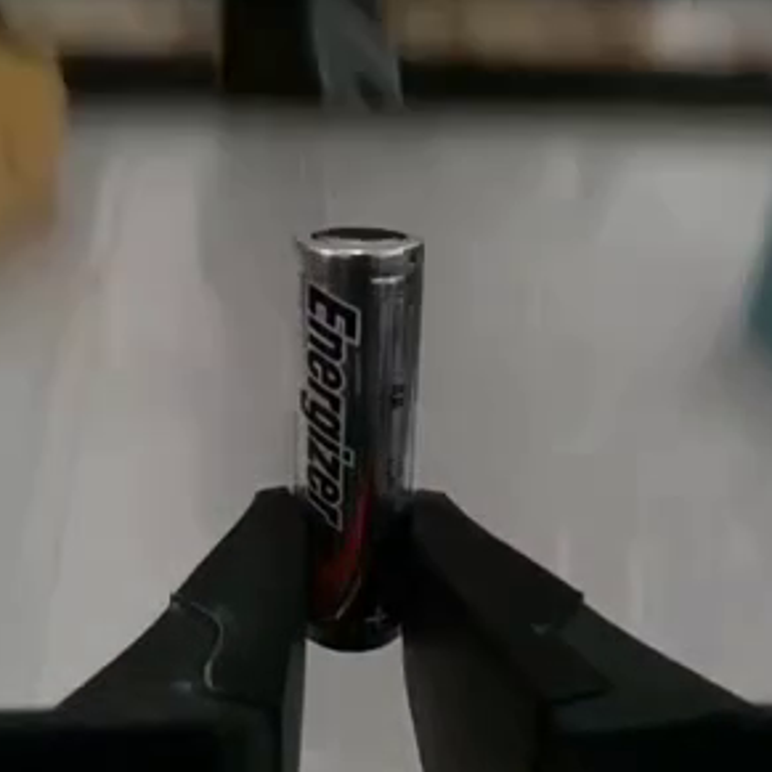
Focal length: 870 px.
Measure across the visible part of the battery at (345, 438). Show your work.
Real span ~ 1.3 cm
Edges: (298, 438), (412, 439)
Span in pixels = sqrt((412 - 298)**2 + (439 - 438)**2) = 114 px
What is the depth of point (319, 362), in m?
0.092
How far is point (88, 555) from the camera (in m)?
0.308
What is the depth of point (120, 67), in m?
0.550
